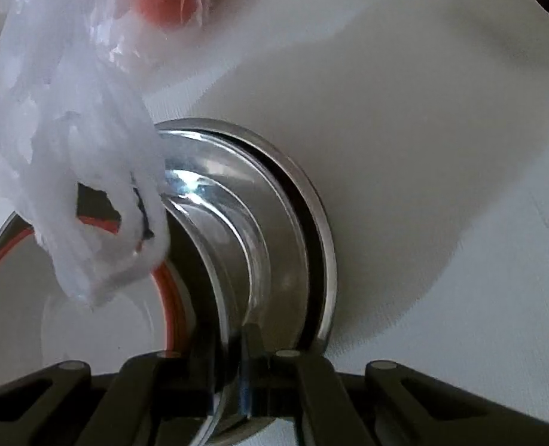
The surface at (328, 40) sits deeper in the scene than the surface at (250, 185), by 0.045 metres.
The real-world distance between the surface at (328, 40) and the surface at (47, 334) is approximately 0.210 metres.
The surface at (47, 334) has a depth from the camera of 0.138 metres.
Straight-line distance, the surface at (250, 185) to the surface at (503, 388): 0.149 metres.
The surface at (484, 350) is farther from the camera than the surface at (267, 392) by 0.084 metres.
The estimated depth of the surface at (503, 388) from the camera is 0.171 metres.
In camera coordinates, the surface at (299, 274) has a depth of 0.182 metres.
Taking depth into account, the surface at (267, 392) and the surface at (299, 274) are 0.089 metres apart.
